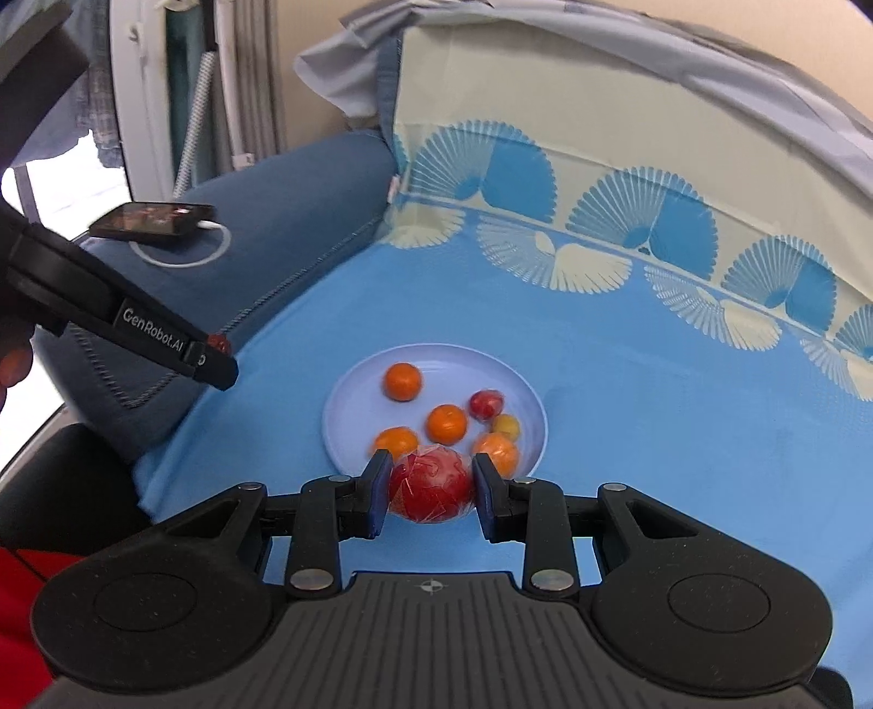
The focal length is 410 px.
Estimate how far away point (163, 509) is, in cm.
28.4
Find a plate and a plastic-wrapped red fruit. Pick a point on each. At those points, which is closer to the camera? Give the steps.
Plate: pixel (359, 412), depth ≈ 38.4 cm
Plastic-wrapped red fruit: pixel (431, 481), depth ≈ 12.6 cm
Compare the depths: 12.6 < 38.4
Closer: plastic-wrapped red fruit
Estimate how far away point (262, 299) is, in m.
0.461
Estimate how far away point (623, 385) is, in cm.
43.5
